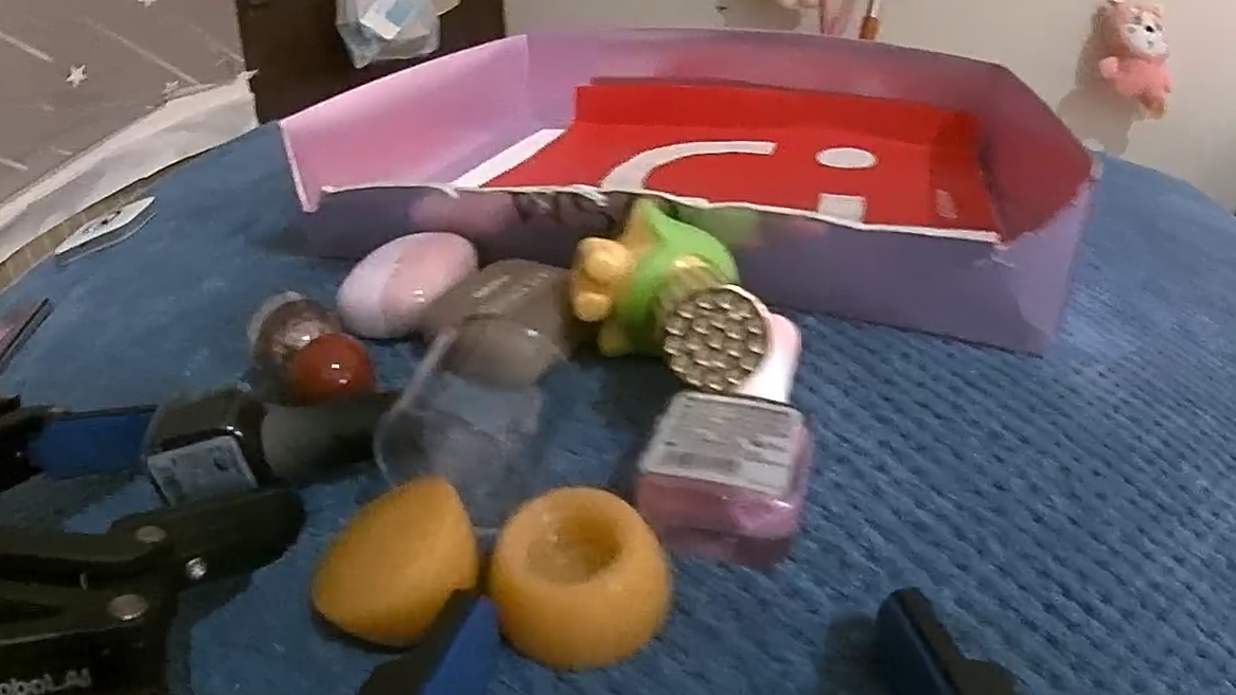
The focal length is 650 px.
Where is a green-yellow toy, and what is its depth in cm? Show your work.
Location: (627, 279)
Endpoints: (591, 322), (696, 226)
Apparent span = sqrt((696 - 591)^2 + (322 - 226)^2) = 142 px
Actual span ≈ 4.0 cm
Distance from the camera = focal length * actual span / apparent span = 650 * 4.0 / 142 = 18.3 cm
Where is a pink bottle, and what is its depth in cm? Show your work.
Location: (726, 461)
Endpoints: (660, 422), (812, 449)
Apparent span = sqrt((812 - 660)^2 + (449 - 422)^2) = 154 px
Actual span ≈ 3.4 cm
Distance from the camera = focal length * actual span / apparent span = 650 * 3.4 / 154 = 14.4 cm
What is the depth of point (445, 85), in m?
0.324
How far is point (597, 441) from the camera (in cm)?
16.7
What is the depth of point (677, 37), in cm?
35.8
